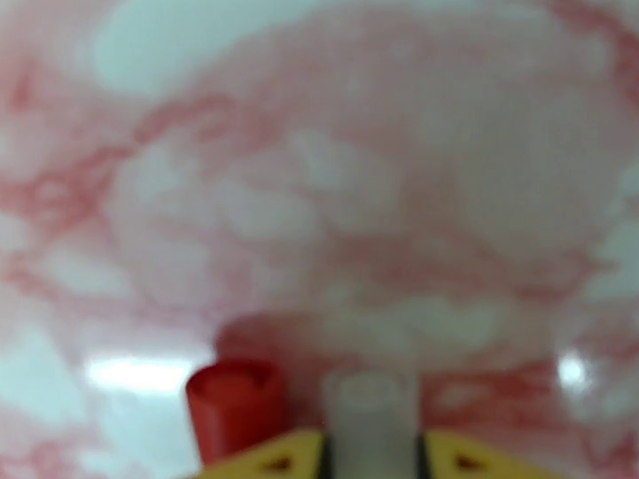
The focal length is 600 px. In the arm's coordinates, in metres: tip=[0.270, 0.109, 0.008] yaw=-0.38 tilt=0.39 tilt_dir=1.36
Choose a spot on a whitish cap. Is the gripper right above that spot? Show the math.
Whitish cap: at (367, 418)
Spot straight below the gripper: (390, 464)
Error right in the picture ~ -0.004 m
Error up in the picture ~ 0.012 m
Picture right, in the arm's axes = (cos(yaw), sin(yaw)) = (cos(-0.38), sin(-0.38)) = (0.929, -0.371)
Picture up, in the arm's axes = (-sin(yaw), cos(yaw)) = (0.371, 0.929)
Move = error right * picture right + error up * picture up = -0.004 * (0.929, -0.371) + 0.012 * (0.371, 0.929) = (0.001, 0.013) m
New position = tip + move = (0.270, 0.109) + (0.001, 0.013) = (0.271, 0.122) m
Distance to move = sqrt(0.001**2 + 0.013**2) = 0.013 m
Lined up (within 0.02 m)? 0.013 < 0.02, so yes
